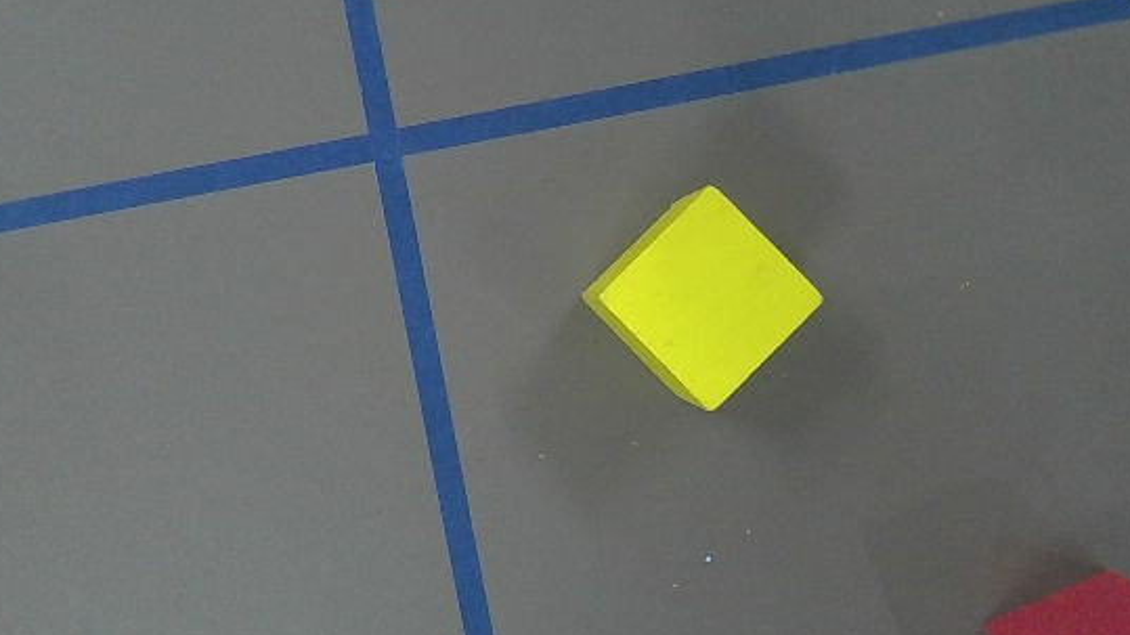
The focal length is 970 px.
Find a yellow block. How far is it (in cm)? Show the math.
Pixel: (703, 294)
Edges: (642, 236), (765, 359)
Size in the image = √((765 − 642)² + (359 − 236)²) = 174 px
Actual size ≈ 5.2 cm
Depth = focal length × actual size ÷ size in the image = 970 × 5.2 ÷ 174 = 29.0 cm
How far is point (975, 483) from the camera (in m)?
0.345
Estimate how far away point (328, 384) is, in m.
0.341
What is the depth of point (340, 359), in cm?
34.1
